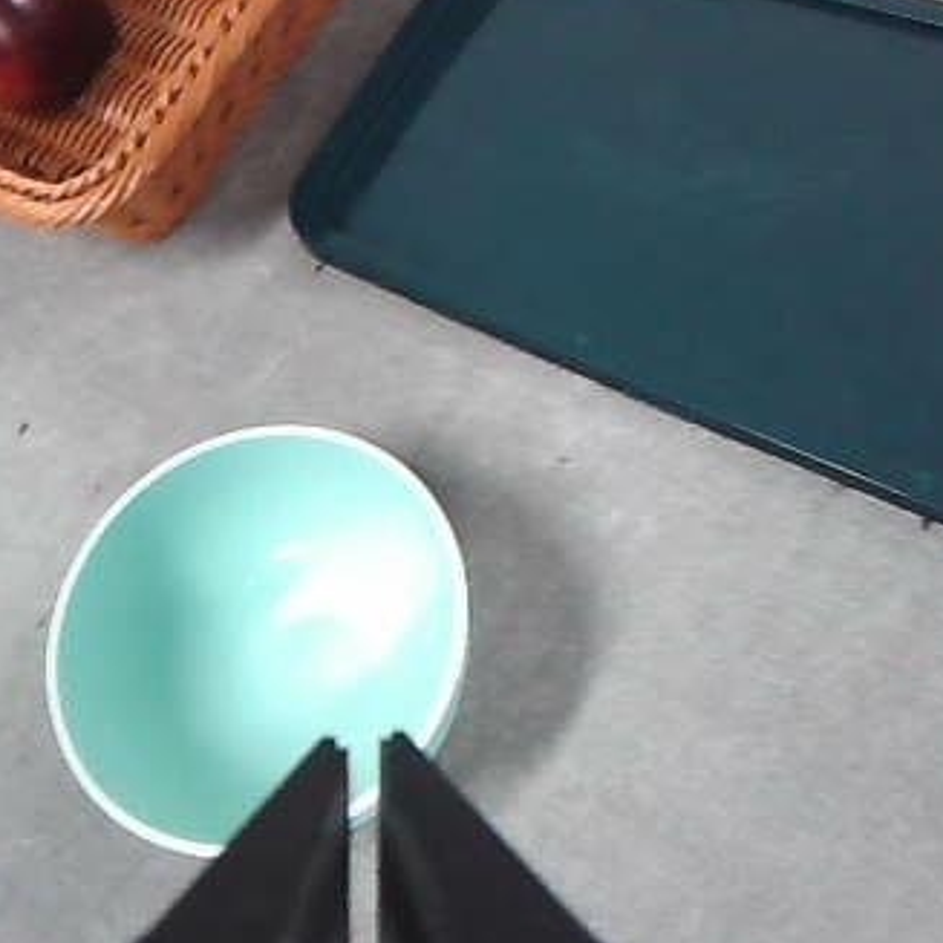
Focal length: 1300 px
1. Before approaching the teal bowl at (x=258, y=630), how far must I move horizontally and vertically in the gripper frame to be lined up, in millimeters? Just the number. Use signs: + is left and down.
[31, 122]
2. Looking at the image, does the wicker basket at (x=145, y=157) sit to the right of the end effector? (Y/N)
N.
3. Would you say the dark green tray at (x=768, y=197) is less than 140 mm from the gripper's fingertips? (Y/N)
N.
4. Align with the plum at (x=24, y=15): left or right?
left
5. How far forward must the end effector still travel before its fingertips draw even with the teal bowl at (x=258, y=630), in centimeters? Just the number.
25.4
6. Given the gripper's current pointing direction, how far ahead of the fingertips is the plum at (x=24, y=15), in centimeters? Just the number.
41.1
